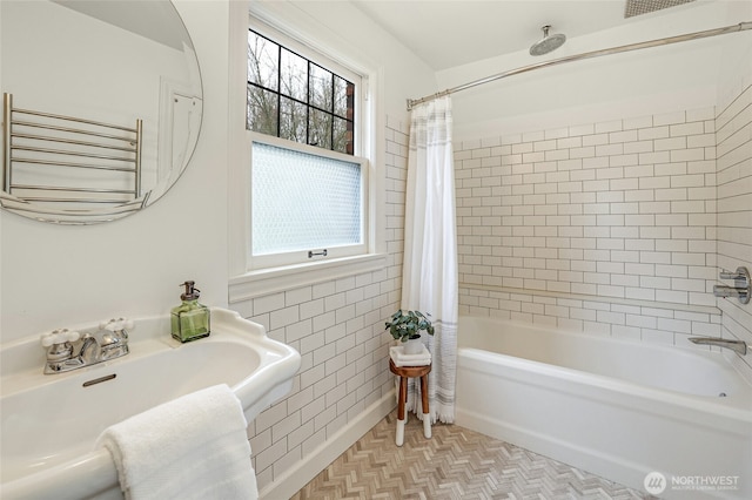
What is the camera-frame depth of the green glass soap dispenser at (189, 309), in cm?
106.7
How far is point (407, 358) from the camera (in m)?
1.96
